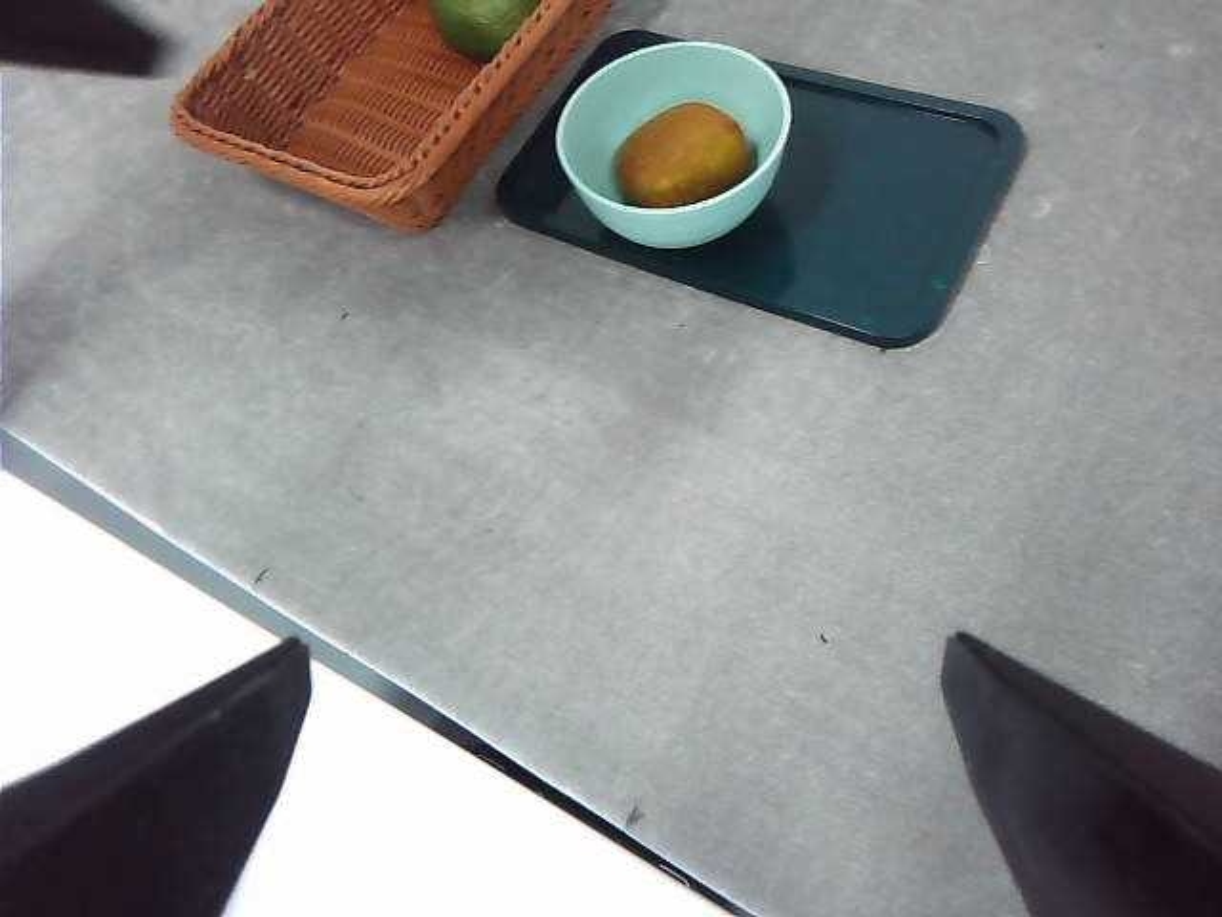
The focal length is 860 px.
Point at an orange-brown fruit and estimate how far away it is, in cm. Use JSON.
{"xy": [684, 153], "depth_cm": 44.6}
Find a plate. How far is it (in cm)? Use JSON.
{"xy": [888, 213], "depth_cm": 46.2}
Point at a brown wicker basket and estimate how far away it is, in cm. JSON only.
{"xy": [365, 96], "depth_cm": 57.0}
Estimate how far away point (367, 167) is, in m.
0.54
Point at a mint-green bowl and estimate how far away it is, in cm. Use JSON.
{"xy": [650, 86], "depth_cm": 48.2}
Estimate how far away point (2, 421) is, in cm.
50.8
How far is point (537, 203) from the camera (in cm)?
51.1
